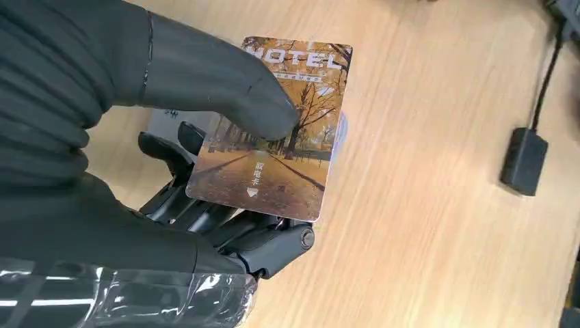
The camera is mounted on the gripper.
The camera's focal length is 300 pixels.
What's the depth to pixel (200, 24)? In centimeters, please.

about 20.2 cm

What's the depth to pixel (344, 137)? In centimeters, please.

about 24.9 cm

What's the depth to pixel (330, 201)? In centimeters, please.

about 24.7 cm

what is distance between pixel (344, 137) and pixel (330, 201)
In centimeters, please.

about 5.5 cm

